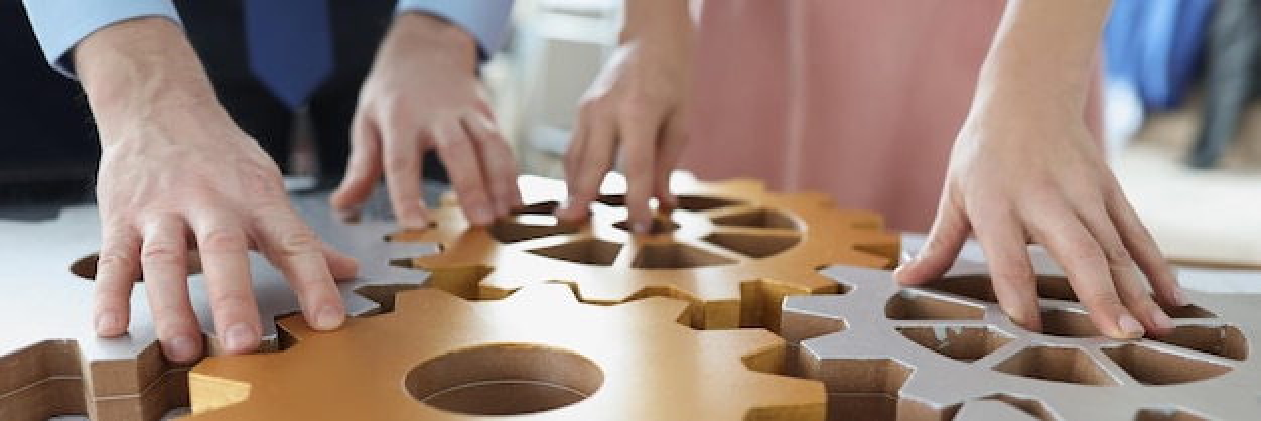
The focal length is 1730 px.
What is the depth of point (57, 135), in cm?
126.8
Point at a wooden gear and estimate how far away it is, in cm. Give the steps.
Pixel: (669, 258)
Opposite edges: (391, 238), (895, 246)
Size in the image = sqrt((895 - 391)^2 + (246 - 238)^2) = 504 px
Actual size: about 33.0 cm
Depth = focal length * actual size / size in the image = 1730 * 33.0 / 504 = 113.3 cm
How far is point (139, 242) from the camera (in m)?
0.935
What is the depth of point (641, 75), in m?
1.249
